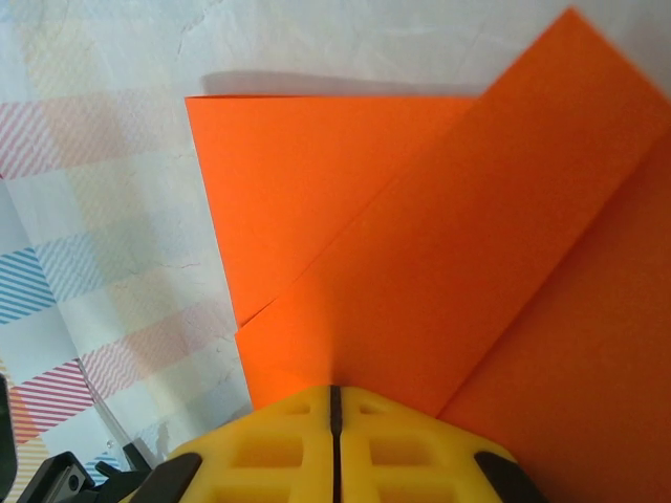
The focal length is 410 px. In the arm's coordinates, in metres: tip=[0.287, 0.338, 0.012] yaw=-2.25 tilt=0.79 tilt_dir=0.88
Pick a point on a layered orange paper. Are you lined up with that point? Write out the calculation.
Layered orange paper: at (419, 232)
Going straight down, the gripper lands at: (344, 402)
Error right in the picture ~ 0.018 m
Error up in the picture ~ 0.048 m
Picture right, in the arm's axes = (cos(yaw), sin(yaw)) = (cos(-2.25), sin(-2.25)) = (-0.628, -0.778)
Picture up, in the arm's axes = (-sin(yaw), cos(yaw)) = (0.778, -0.628)
Move = error right * picture right + error up * picture up = 0.018 * (-0.628, -0.778) + 0.048 * (0.778, -0.628) = (0.026, -0.044) m
Target = tip + move = (0.287, 0.338) + (0.026, -0.044) = (0.313, 0.294) m
Distance to move = sqrt(0.026**2 + (-0.044)**2) = 0.051 m
Lined up (within 0.02 m)? 0.051 >= 0.02, so no
